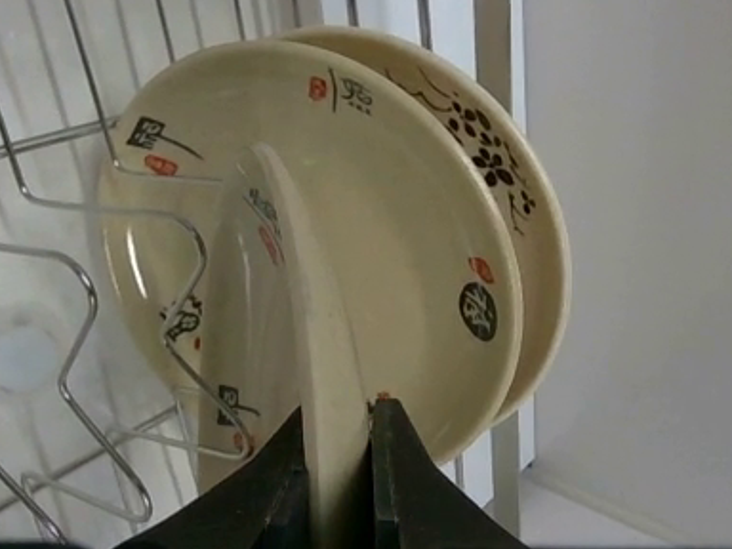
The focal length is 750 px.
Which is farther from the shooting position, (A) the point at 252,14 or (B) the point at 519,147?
(A) the point at 252,14

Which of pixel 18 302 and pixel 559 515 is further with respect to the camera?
pixel 559 515

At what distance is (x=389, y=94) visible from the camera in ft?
0.674

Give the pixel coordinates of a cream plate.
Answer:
(294, 298)

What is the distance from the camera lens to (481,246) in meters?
0.209

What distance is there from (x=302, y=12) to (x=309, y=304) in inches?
8.51

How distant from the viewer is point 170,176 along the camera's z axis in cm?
24.3

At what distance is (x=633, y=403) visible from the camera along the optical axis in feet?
1.734

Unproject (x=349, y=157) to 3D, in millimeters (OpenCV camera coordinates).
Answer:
(-5, -33, 218)

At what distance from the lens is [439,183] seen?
0.681 ft

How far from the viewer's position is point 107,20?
0.267 meters

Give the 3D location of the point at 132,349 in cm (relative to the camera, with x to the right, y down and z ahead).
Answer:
(-9.3, 3.0, 29.9)

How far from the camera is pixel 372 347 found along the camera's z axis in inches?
9.29

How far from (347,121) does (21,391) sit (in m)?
0.158

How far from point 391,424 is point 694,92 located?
36.9 centimetres

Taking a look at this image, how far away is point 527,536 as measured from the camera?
58.3cm

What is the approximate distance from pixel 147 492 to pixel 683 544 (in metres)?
0.422

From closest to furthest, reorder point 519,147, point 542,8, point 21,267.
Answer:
1. point 519,147
2. point 21,267
3. point 542,8
